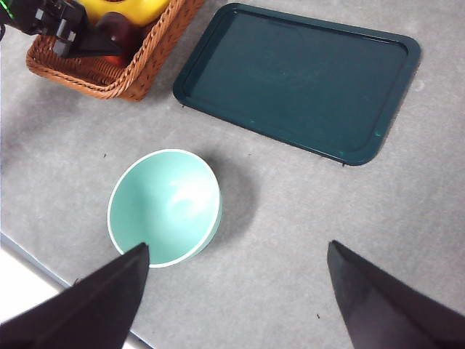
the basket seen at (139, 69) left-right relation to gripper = left
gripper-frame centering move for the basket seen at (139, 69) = left by 12 cm, up by 5 cm
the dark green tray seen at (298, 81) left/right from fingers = right by 7 cm
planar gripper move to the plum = left by 15 cm, up by 9 cm
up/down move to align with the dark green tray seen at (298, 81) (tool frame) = up by 3 cm
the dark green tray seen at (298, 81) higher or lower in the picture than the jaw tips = higher
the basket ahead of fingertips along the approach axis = 30 cm
